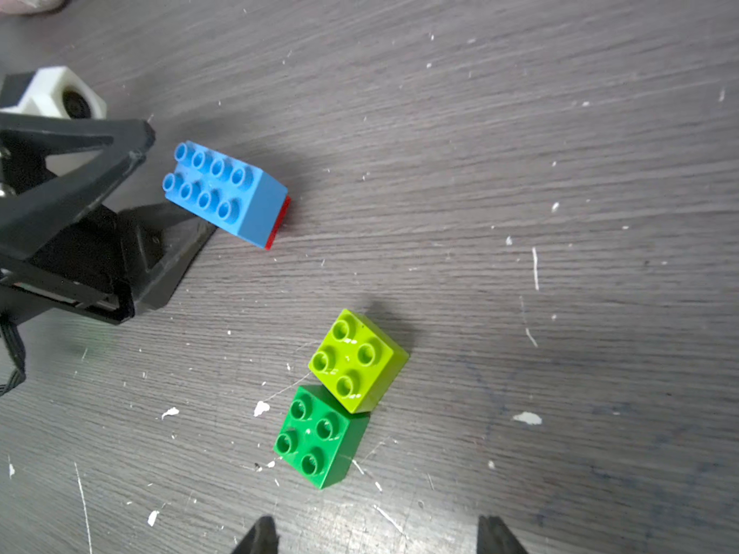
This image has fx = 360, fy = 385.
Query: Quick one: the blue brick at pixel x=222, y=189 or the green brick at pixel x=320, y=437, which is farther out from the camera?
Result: The blue brick.
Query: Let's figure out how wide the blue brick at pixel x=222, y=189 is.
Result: Approximately 33 millimeters.
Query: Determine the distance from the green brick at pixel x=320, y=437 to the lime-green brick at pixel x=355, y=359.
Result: Approximately 34 millimeters.
